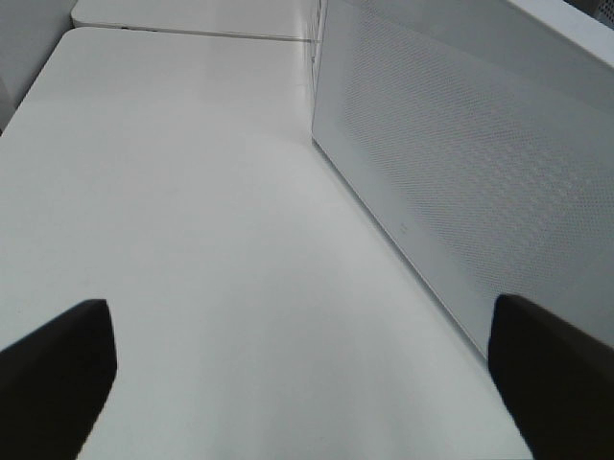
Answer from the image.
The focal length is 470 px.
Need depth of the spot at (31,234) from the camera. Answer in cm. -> 43.2
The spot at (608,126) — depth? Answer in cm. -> 23.6
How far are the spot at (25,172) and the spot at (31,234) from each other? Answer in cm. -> 8.4
